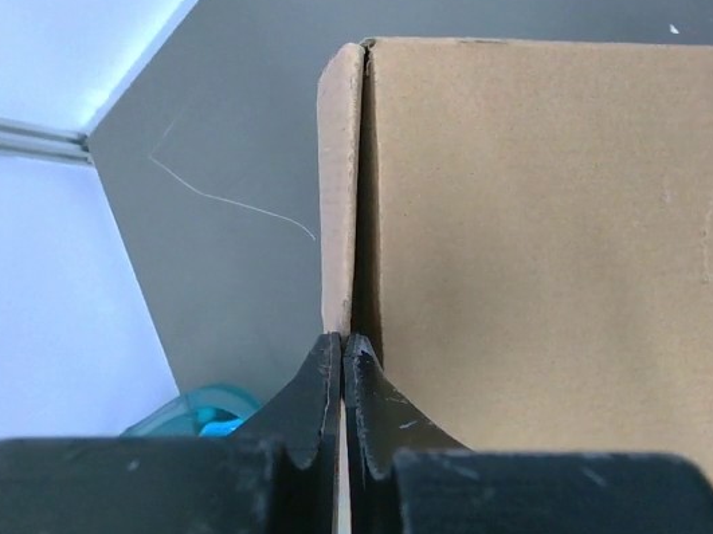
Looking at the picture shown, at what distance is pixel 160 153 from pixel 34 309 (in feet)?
0.685

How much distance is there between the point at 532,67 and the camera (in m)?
0.146

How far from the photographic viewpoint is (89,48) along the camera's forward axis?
1.820 feet

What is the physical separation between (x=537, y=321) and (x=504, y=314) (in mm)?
10

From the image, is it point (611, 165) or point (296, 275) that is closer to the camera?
point (611, 165)

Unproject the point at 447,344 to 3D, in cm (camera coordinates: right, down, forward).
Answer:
(2.6, 2.2, 14.9)

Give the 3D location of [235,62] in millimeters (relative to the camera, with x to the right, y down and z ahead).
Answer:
(-114, -193, 495)

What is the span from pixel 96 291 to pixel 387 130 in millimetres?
552

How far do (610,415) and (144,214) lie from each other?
0.529 metres

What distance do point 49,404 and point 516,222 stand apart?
1.678 ft

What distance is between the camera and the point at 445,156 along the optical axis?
5.71 inches

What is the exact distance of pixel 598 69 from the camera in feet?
0.485

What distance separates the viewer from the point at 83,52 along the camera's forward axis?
55.7cm

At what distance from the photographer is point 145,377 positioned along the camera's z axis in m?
0.580

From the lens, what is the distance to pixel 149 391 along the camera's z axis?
577 mm

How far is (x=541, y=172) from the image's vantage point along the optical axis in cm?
14.9

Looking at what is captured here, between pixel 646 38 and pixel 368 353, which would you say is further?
pixel 646 38

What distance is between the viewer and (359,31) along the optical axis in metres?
0.423

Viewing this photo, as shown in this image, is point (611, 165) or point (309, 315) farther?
point (309, 315)

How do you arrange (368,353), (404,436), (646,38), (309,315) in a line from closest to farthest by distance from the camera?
1. (404,436)
2. (368,353)
3. (646,38)
4. (309,315)

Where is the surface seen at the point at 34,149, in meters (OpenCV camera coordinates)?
(-0.384, -0.140, 0.611)

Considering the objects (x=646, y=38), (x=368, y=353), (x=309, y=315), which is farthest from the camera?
(x=309, y=315)
